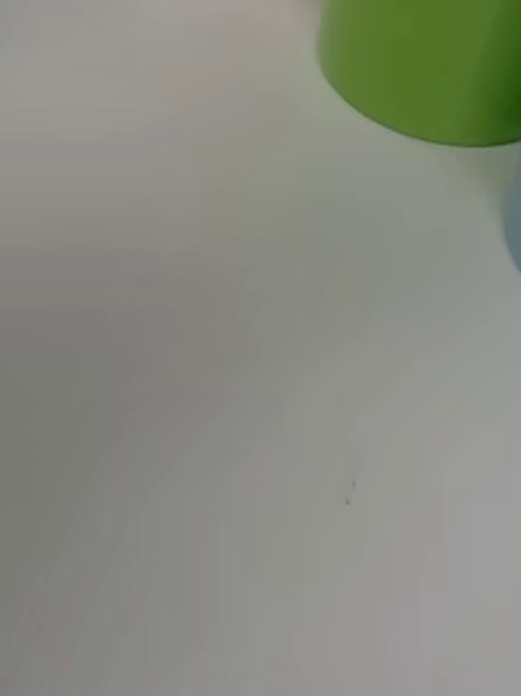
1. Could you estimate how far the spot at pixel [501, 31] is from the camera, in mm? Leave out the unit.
411
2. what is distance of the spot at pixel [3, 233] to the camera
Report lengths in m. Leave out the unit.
0.403
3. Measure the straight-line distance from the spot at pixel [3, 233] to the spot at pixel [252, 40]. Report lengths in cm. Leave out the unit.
20.0
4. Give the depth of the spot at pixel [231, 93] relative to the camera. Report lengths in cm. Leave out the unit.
48.0
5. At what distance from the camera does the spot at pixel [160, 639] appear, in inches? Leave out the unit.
12.4
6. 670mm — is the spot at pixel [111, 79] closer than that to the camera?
yes
